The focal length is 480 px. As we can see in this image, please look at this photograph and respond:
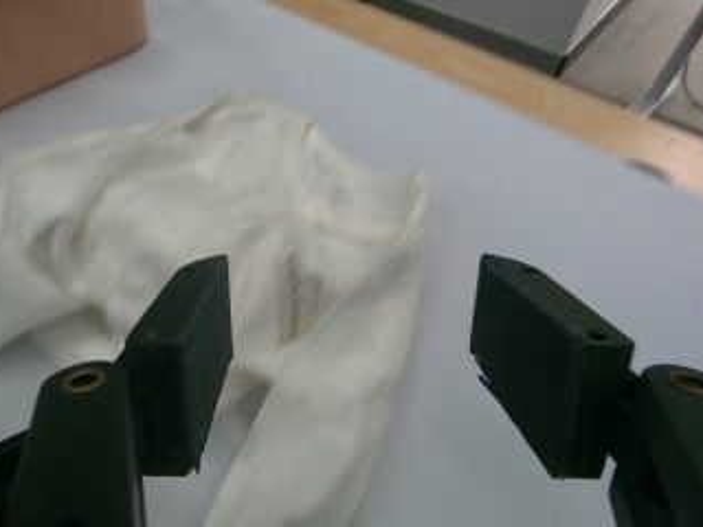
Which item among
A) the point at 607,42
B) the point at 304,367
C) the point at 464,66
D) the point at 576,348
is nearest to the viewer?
the point at 576,348

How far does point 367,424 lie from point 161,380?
0.152 metres

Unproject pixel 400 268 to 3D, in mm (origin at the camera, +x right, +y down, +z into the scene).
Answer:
(25, 3, 249)

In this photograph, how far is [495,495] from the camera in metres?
0.194

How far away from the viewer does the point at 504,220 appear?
0.288 meters

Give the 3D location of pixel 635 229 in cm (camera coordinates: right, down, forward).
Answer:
(16.4, -2.0, 29.1)

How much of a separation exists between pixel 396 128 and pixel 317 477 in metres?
0.236

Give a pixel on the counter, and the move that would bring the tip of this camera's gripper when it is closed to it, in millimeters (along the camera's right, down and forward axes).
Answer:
(548, 198), offset (120, -46, 190)

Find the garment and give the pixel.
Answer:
(174, 253)

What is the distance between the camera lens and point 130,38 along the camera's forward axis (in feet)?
1.190

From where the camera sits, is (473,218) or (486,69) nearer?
(473,218)

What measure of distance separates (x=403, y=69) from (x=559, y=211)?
0.175 metres

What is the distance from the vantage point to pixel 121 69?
0.358 m

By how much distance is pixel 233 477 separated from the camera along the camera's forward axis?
7.28 inches

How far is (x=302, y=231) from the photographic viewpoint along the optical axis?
0.262 metres

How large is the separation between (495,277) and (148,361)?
61 mm

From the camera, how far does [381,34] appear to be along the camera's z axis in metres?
0.460

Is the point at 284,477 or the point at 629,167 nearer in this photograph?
the point at 284,477

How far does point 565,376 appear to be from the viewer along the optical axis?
7.3cm
